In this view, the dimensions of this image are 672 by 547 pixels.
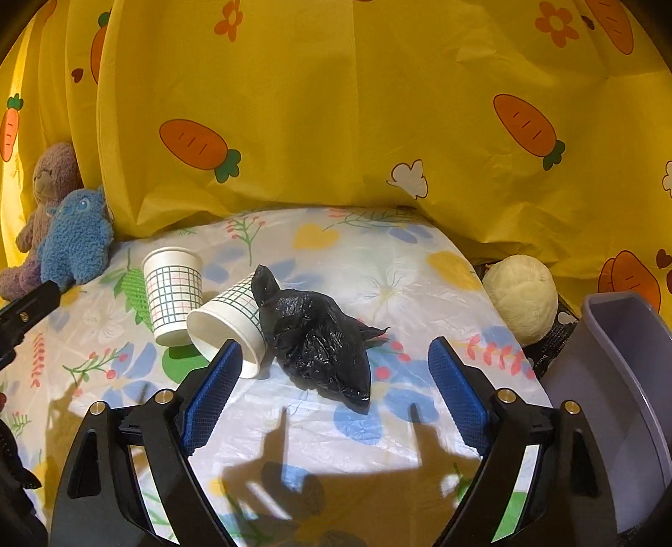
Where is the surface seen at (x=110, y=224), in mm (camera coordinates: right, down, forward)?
(-412, -91, 340)

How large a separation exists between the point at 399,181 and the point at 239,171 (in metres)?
0.257

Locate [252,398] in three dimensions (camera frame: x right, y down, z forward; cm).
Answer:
(-6.4, 9.6, 18.0)

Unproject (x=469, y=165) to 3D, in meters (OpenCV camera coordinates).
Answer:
(0.208, -0.168, 0.346)

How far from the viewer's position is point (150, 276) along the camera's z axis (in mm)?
194

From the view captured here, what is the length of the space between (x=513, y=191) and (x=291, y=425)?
470 mm

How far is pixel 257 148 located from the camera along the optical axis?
0.353 metres

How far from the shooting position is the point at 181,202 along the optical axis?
1.260 feet

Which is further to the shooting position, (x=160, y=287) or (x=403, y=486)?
(x=160, y=287)

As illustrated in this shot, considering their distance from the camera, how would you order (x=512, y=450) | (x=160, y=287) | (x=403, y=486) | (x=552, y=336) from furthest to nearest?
(x=552, y=336), (x=160, y=287), (x=403, y=486), (x=512, y=450)

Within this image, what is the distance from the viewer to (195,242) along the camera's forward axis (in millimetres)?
364

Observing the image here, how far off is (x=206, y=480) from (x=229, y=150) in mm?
438

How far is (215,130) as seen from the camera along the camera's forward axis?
35.0 cm

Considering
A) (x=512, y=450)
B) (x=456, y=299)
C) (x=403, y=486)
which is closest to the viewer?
(x=512, y=450)

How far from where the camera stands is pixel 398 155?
295mm

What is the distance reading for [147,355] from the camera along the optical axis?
0.677 ft

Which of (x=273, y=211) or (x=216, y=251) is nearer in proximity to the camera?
(x=216, y=251)

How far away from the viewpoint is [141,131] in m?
0.287

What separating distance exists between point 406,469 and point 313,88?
0.373 meters

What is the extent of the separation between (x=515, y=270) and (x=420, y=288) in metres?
0.174

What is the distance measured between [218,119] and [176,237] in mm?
206

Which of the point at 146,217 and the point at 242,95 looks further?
the point at 146,217

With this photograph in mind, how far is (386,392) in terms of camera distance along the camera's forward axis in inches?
7.23
